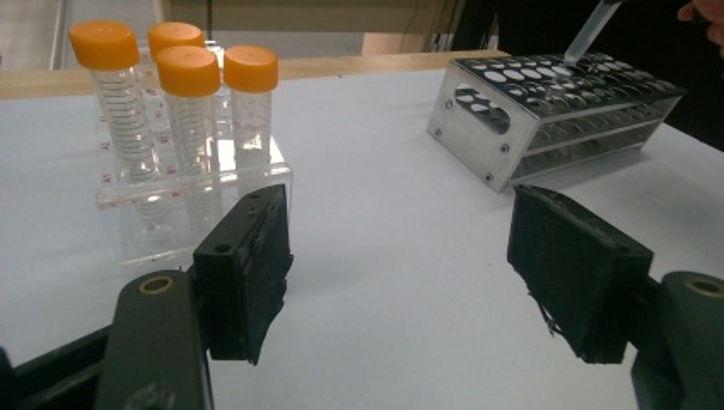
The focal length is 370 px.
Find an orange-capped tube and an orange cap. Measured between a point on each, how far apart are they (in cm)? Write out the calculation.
Orange-capped tube: pixel (169, 33), depth ≈ 14.4 cm
Orange cap: pixel (101, 38), depth ≈ 13.2 cm
Gap in the image plane ≈ 2.0 cm
Depth gap = 14.4 - 13.2 = 1.2 cm
Straight-line distance = sqrt(gap in the image plane^2 + depth gap^2) = sqrt(2.0^2 + 1.2^2) = 2.3 cm
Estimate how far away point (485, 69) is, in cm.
31.7
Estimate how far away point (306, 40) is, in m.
2.364
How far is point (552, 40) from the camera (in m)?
1.205
